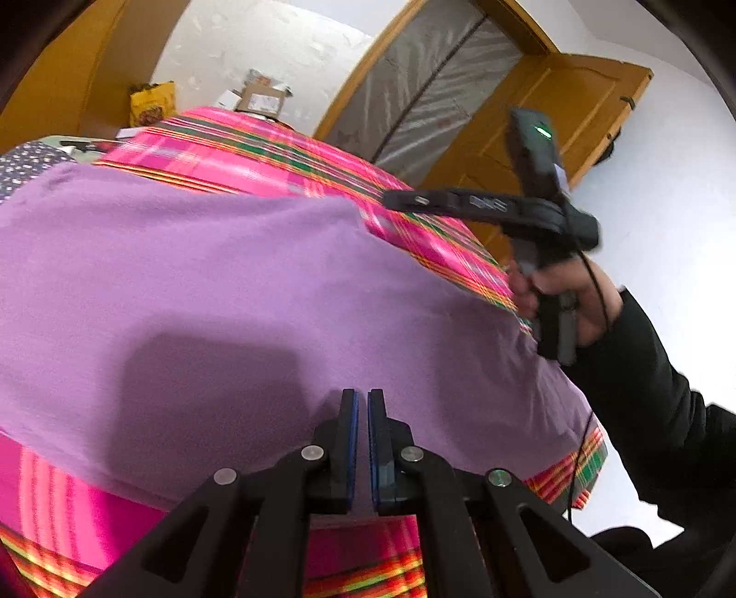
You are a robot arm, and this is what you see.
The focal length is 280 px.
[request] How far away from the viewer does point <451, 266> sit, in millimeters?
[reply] 394 mm.
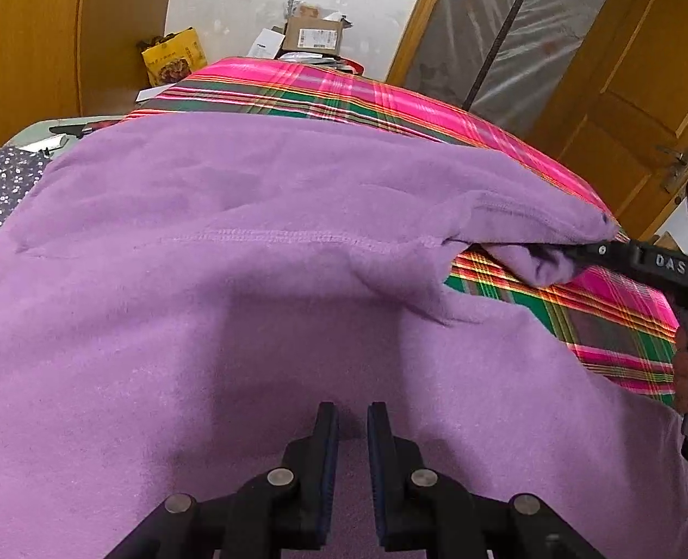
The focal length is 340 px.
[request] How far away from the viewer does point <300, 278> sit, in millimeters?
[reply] 150 mm.
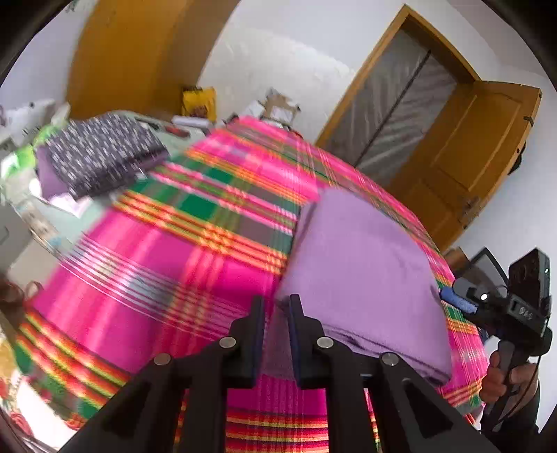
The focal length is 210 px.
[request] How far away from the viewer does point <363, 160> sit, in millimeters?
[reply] 1658 mm.
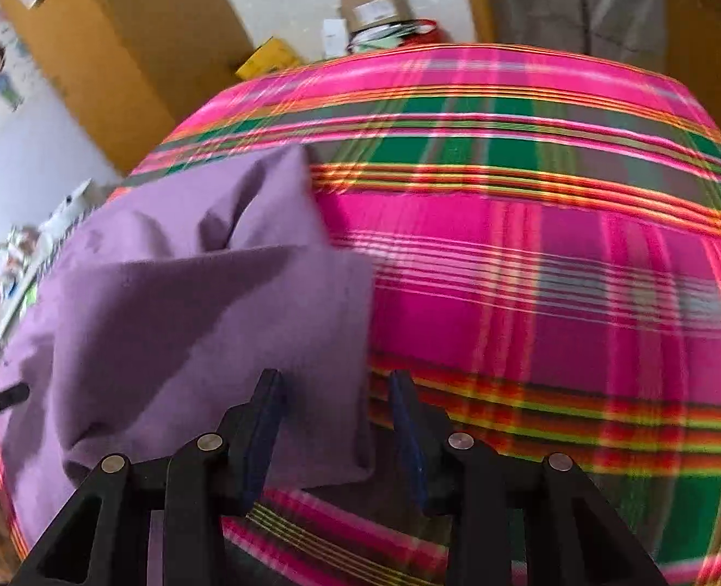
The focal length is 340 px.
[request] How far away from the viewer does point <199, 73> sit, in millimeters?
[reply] 980 mm.
